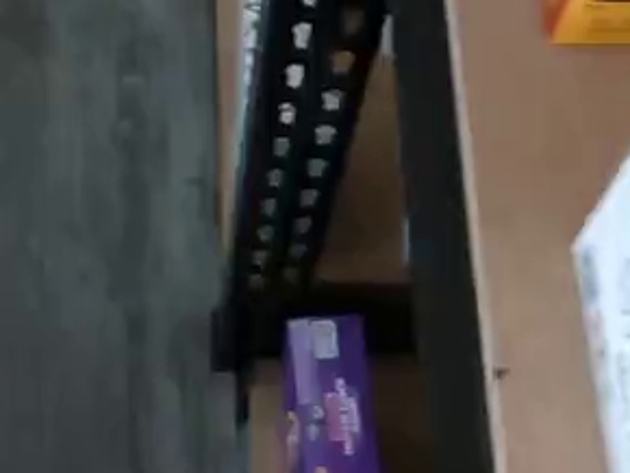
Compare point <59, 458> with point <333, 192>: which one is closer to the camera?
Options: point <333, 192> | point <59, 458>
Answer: point <333, 192>
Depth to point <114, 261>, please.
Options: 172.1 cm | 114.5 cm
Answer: 114.5 cm
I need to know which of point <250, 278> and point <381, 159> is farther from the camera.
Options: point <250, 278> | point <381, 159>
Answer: point <381, 159>
